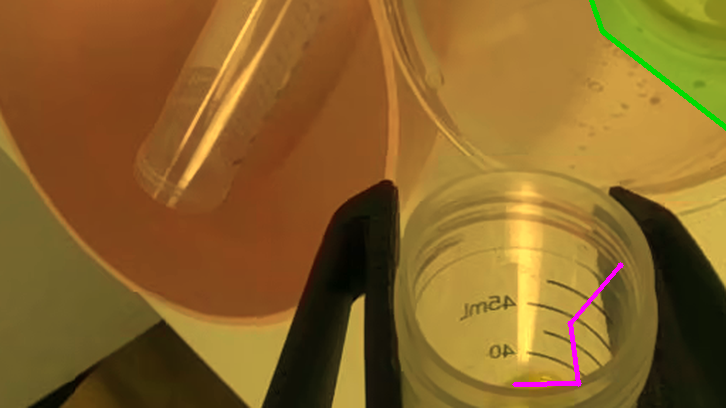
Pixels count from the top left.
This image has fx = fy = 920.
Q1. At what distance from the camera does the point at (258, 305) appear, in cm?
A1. 26.5 cm

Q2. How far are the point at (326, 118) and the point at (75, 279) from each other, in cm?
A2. 45.0 cm

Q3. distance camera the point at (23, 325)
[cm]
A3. 68.4 cm

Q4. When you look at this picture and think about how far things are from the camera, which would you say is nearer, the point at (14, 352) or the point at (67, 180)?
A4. the point at (67, 180)

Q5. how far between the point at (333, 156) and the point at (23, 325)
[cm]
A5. 46.2 cm

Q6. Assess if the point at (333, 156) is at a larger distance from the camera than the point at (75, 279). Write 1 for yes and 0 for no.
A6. 0

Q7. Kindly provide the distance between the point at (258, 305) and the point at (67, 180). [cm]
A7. 8.0 cm

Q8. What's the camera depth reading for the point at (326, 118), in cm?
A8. 30.7 cm

